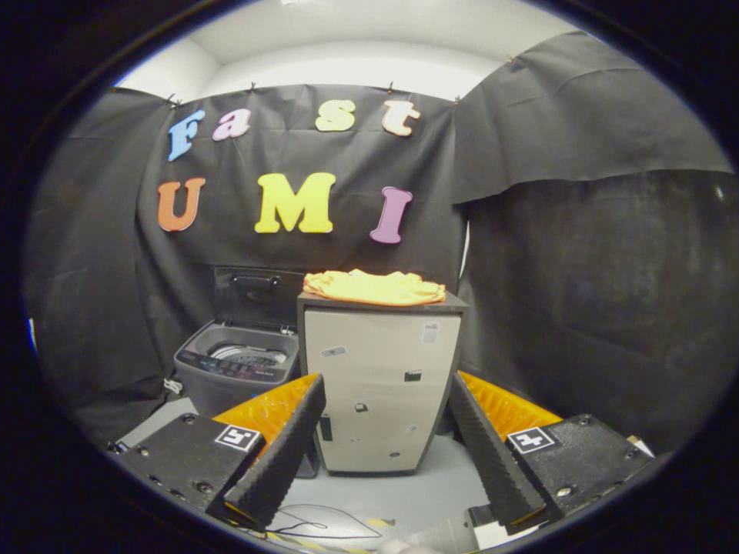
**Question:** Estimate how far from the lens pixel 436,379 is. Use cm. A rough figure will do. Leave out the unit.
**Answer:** 58

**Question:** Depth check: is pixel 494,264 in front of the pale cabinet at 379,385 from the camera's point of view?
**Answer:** no

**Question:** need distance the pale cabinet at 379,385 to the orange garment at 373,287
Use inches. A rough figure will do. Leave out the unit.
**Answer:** 11

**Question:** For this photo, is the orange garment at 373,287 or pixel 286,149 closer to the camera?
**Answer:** orange garment at 373,287

